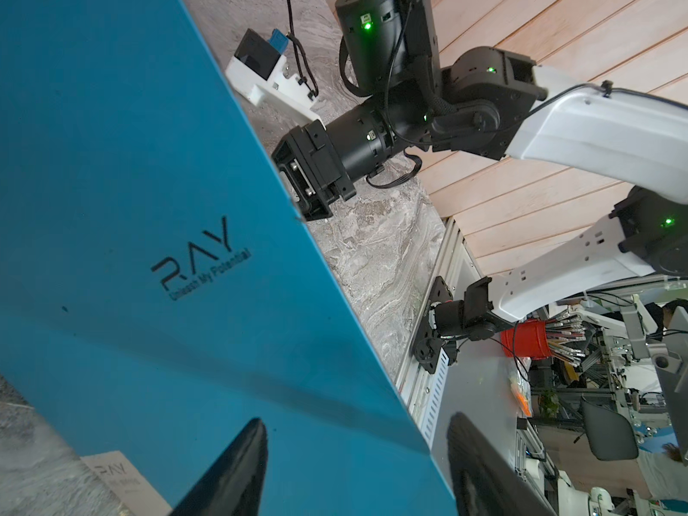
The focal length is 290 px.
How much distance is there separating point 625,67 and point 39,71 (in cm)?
74.9

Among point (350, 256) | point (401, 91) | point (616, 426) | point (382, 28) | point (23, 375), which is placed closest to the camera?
point (23, 375)

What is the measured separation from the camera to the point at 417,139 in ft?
0.917

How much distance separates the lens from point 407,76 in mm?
244

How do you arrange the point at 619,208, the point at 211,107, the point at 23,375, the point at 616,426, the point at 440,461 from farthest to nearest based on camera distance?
the point at 616,426 → the point at 440,461 → the point at 619,208 → the point at 23,375 → the point at 211,107

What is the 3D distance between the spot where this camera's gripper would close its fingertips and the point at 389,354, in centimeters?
39.1

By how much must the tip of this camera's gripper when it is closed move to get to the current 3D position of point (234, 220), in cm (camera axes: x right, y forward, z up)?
(-3.8, 0.2, 6.5)

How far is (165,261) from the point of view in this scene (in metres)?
0.109

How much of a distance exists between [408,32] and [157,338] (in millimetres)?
251

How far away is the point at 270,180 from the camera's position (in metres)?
0.086

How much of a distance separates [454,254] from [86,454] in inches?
28.06

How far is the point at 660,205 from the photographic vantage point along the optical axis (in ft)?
0.895

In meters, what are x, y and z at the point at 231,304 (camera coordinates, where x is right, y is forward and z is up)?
(-0.041, 0.108, -0.016)

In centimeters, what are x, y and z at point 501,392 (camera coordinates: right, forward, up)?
(41.8, 73.7, -33.3)

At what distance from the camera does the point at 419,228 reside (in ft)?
2.076

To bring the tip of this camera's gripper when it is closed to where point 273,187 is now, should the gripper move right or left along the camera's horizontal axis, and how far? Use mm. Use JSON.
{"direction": "left", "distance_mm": 24}

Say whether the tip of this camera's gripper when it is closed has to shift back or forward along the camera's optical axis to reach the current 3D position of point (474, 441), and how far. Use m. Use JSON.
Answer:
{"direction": "back", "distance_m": 0.018}

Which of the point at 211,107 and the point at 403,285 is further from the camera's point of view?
the point at 403,285

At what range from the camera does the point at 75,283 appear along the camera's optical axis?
127 millimetres

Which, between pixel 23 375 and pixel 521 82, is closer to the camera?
pixel 23 375

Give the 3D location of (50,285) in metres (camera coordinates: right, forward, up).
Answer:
(-0.129, 0.132, -0.011)

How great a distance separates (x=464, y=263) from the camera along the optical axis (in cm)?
75.7

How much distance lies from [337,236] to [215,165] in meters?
0.358

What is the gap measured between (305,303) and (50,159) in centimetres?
9.9

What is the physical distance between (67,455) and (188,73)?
25.9cm

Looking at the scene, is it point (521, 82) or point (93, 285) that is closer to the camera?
point (93, 285)

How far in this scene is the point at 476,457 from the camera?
0.231 feet
